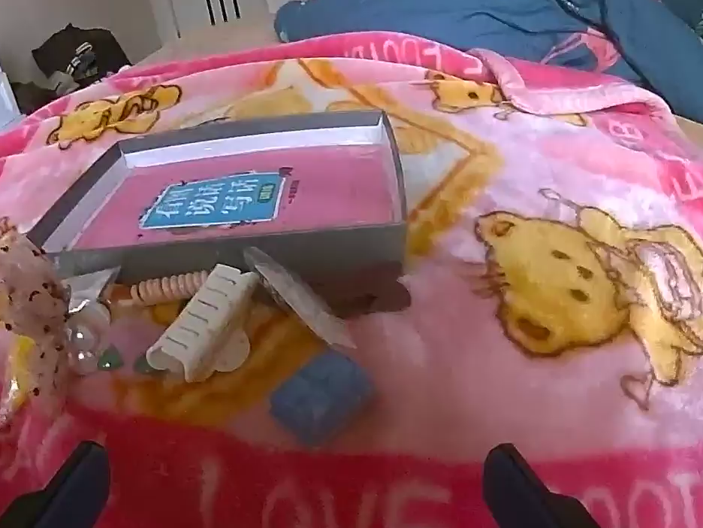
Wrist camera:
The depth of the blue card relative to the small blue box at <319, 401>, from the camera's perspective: farther.
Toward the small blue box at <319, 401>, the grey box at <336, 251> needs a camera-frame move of 1.5 cm to the left, 8.0 cm down and 8.2 cm back.
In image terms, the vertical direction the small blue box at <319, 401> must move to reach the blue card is up.
